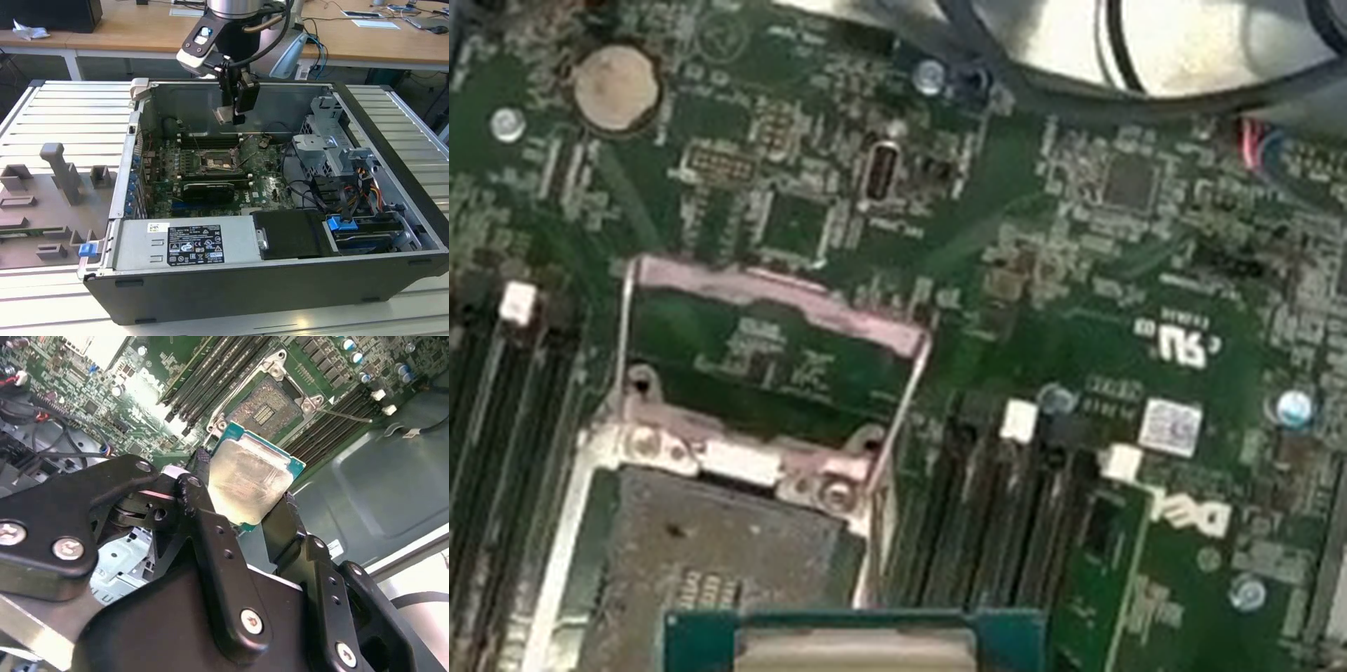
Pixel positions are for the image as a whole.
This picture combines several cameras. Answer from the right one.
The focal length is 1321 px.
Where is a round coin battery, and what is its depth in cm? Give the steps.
Pixel: (613, 84)
Endpoints: (601, 44), (631, 132)
Apparent span = sqrt((631 - 601)^2 + (132 - 44)^2) = 93 px
Real span ≈ 2.2 cm
Depth = focal length * real span / apparent span = 1321 * 2.2 / 93 = 31.2 cm
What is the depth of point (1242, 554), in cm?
30.3
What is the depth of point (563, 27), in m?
0.32
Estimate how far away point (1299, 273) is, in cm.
30.7
